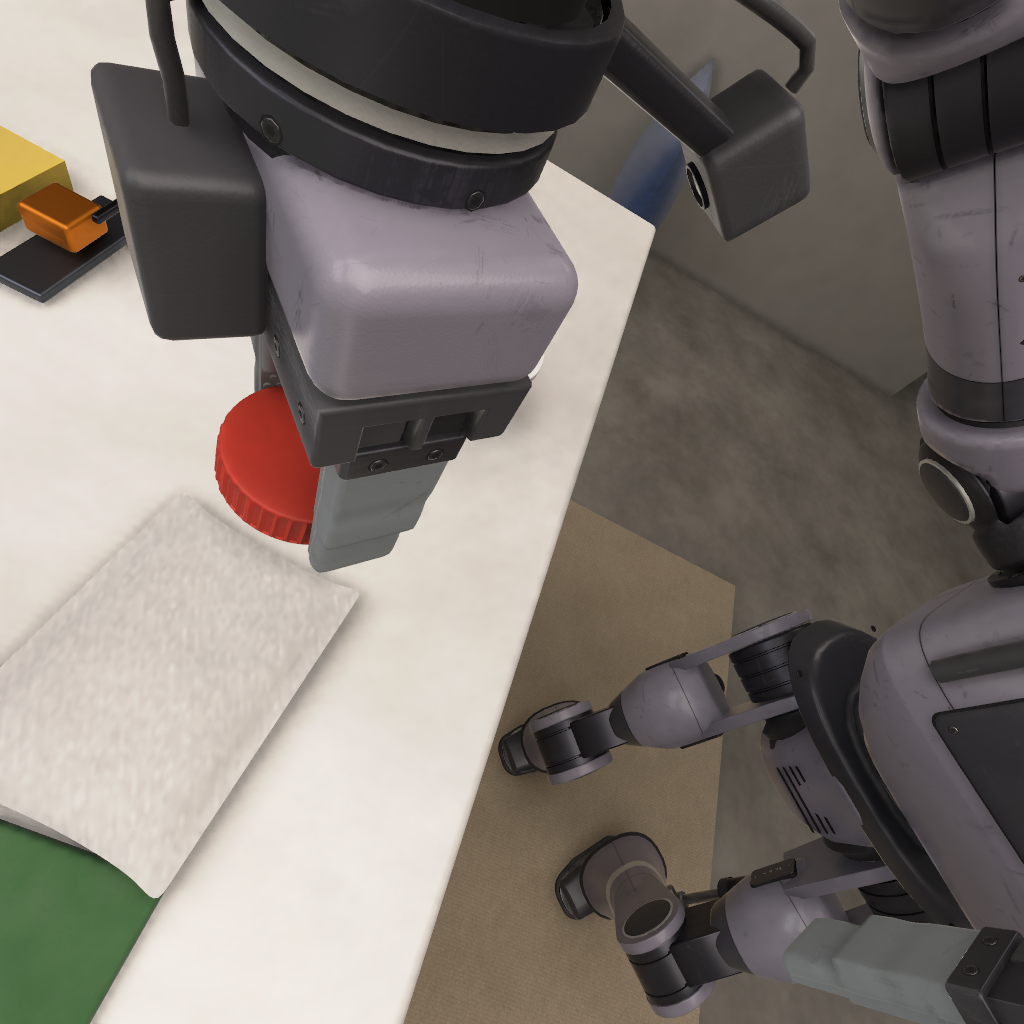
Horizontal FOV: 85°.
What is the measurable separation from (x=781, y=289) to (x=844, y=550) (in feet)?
4.039

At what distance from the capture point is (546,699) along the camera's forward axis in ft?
4.461

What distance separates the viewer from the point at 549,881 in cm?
117.5

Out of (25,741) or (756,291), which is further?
(756,291)

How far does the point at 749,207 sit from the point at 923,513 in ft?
9.258

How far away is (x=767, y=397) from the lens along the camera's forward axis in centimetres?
235.1

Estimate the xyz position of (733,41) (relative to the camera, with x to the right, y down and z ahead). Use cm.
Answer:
(76.4, -162.3, 190.8)

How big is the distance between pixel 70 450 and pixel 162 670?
0.205 meters

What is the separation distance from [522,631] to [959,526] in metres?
2.752

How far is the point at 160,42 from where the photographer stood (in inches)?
3.25

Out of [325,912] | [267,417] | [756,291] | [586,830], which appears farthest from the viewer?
[756,291]

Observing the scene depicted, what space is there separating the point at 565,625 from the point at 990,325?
124.7 centimetres

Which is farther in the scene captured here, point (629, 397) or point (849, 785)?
point (629, 397)

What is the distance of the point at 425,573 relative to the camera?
1.615 ft

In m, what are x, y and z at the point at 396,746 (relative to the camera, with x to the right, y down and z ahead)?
(-0.087, 0.177, 0.418)

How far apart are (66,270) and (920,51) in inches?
24.24

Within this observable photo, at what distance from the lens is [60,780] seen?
320mm

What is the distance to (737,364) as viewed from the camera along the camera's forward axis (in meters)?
2.385

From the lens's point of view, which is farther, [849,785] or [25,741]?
[849,785]

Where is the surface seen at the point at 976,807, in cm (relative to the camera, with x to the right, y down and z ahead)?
(33.8, 21.5, 40.3)

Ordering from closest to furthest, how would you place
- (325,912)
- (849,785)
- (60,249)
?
(325,912)
(60,249)
(849,785)

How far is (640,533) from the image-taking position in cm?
173.4

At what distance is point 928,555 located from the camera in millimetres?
2246
